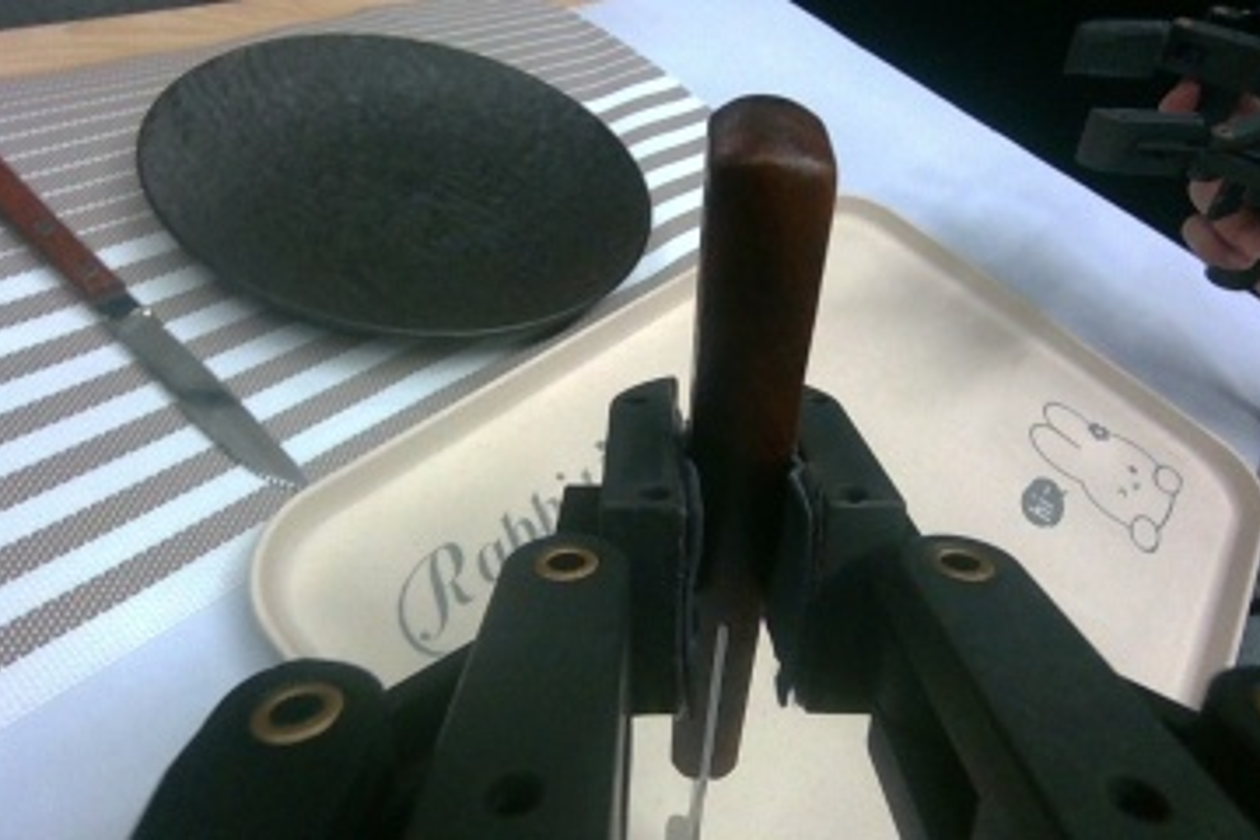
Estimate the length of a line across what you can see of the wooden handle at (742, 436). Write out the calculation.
Actual size ≈ 1.2 cm
Edge pixels: (691, 433), (796, 440)
Apparent size = √((796 − 691)² + (440 − 433)²) = 105 px
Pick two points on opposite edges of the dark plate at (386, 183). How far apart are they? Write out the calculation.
Actual size ≈ 20.3 cm
Edge pixels: (145, 185), (642, 185)
Apparent size = 642 − 145 = 497 px
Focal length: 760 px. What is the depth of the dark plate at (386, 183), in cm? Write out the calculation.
Distance = focal length × actual size ÷ apparent size = 760 × 20.3 ÷ 497 = 31.0 cm
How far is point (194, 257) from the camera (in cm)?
26.3
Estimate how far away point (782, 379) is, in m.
0.082
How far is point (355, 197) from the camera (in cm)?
32.5
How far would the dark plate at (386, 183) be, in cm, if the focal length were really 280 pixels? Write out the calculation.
Distance = focal length × actual size ÷ apparent size = 280 × 20.3 ÷ 497 = 11.4 cm
